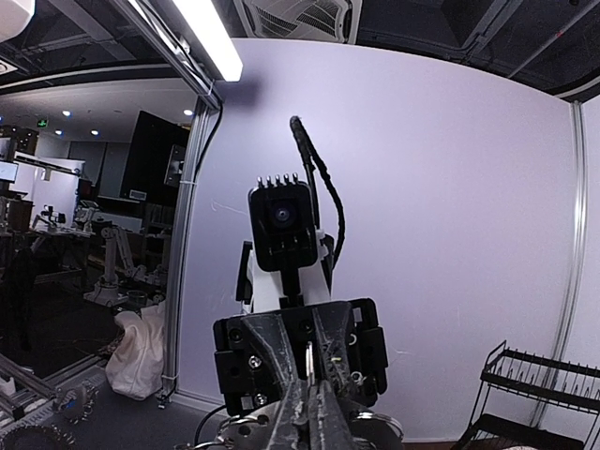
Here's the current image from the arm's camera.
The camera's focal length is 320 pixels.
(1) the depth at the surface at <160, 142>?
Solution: 76 cm
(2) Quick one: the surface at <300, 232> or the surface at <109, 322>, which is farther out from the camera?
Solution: the surface at <109, 322>
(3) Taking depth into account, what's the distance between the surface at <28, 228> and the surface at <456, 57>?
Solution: 458 cm
